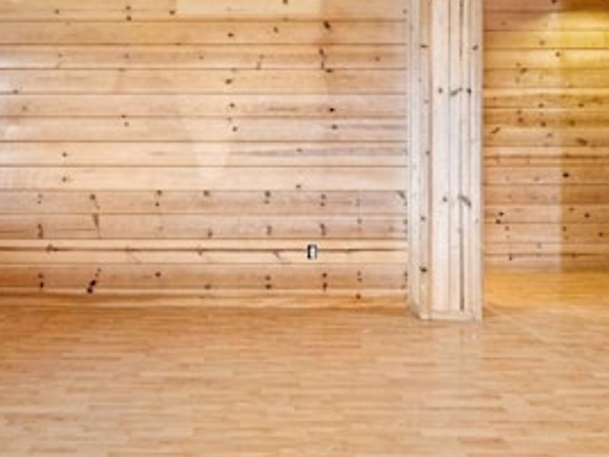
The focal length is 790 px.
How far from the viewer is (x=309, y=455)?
2.60 metres

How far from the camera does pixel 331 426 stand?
2866mm

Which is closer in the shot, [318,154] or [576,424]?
[576,424]

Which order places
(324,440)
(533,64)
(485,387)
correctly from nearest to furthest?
(324,440)
(485,387)
(533,64)

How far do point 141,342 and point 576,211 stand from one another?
391cm

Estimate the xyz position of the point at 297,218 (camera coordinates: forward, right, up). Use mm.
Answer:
(4881, -50, 72)

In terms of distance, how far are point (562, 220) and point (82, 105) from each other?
3.87m

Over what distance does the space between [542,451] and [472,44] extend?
99.1 inches

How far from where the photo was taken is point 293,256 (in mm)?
4900

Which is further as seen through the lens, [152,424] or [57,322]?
[57,322]

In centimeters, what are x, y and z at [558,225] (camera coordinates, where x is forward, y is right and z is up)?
(645, 198, 5)

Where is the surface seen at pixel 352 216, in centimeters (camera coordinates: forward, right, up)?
(490, 28, 9)

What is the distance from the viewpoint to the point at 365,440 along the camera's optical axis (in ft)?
9.02

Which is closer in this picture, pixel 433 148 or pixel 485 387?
pixel 485 387

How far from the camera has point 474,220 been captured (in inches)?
181

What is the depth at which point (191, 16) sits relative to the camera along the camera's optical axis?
4687 mm

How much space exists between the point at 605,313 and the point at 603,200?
6.04ft

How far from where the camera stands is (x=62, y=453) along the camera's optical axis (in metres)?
2.54

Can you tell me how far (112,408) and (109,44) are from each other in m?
2.50

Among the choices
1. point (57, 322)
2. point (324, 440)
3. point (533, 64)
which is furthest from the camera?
point (533, 64)

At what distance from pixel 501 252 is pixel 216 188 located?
2678 mm

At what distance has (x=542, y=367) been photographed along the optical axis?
12.1 feet

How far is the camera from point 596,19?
6367 millimetres
